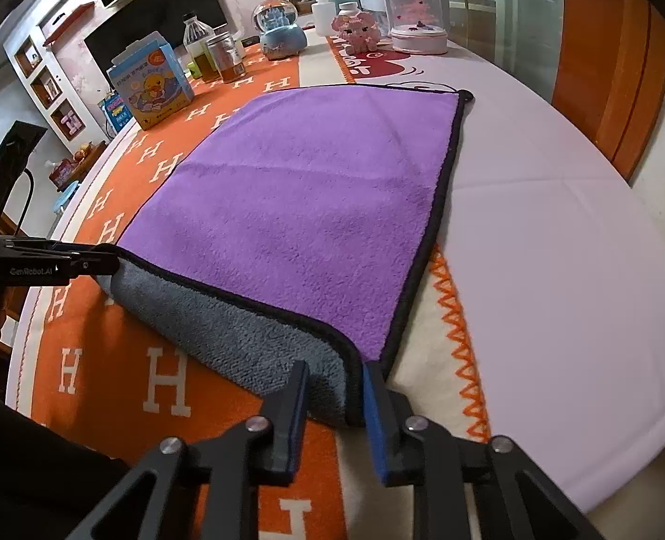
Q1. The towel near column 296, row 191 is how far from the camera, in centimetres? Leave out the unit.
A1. 20.9

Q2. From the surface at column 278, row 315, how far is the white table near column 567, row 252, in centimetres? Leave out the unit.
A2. 19.0

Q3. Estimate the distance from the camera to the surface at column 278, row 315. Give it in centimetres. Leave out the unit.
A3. 14.7

